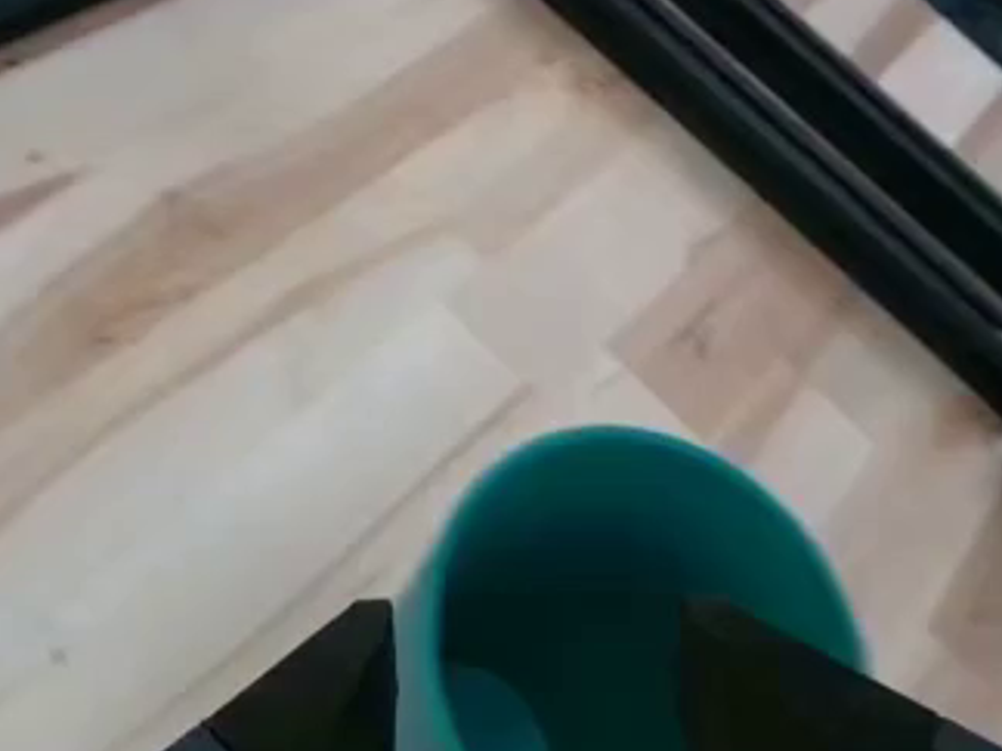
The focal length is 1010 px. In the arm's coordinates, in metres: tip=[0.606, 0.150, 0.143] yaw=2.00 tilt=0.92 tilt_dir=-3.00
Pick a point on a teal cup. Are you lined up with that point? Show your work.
Teal cup: at (613, 523)
Where the gripper would land if lowered vertically: (427, 726)
Gap right in the picture ≈ 0.044 m
Gap up in the picture ≈ 0.048 m
Picture right, in the arm's axes = (cos(yaw), sin(yaw)) = (cos(2.00), sin(2.00)) = (-0.416, 0.909)
Picture up, in the arm's axes = (-sin(yaw), cos(yaw)) = (-0.909, -0.416)
Move = gap right × picture right + gap up × picture up = 0.044 × (-0.416, 0.909) + 0.048 × (-0.909, -0.416) = (-0.062, 0.020) m
Goal = tip + move = (0.606, 0.150) + (-0.062, 0.020) = (0.544, 0.170) m
Distance to move = √((-0.062)² + 0.020²) = 0.065 m
Lined up (within 0.02 m)? 0.065 ≥ 0.02, so no
